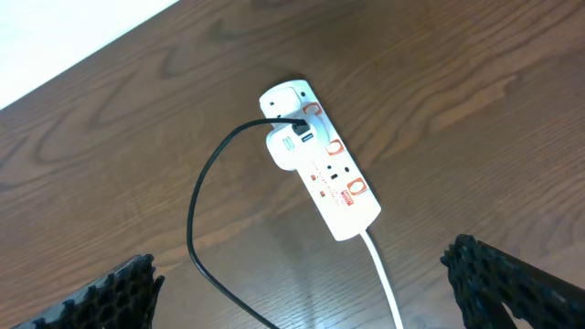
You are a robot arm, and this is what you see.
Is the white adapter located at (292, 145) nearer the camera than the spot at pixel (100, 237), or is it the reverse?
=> the white adapter located at (292, 145)
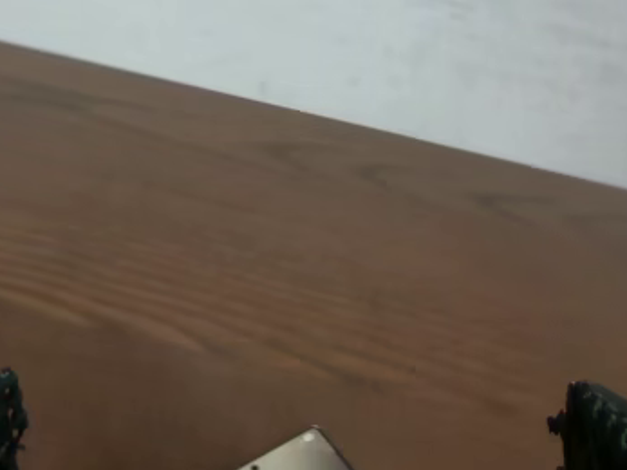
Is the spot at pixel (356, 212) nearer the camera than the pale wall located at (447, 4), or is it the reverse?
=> the spot at pixel (356, 212)
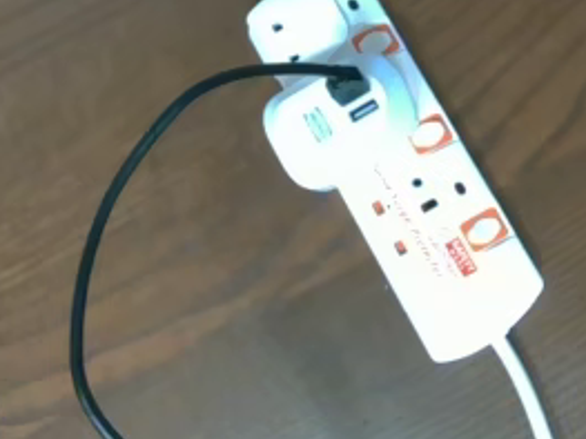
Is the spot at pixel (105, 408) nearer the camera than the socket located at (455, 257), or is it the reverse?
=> the socket located at (455, 257)
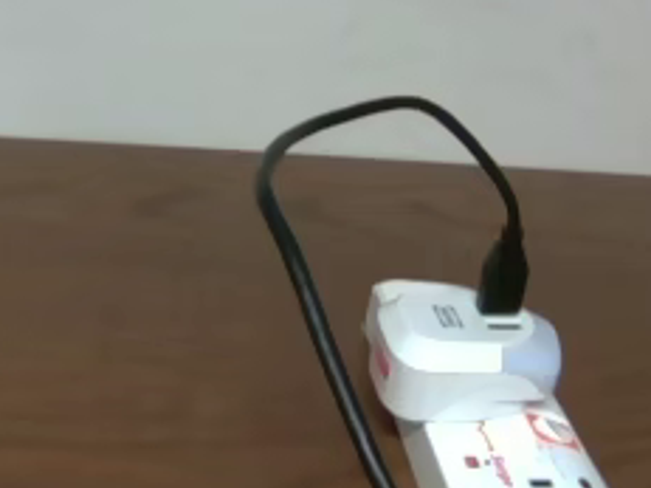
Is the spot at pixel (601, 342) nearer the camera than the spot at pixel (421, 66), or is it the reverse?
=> the spot at pixel (601, 342)
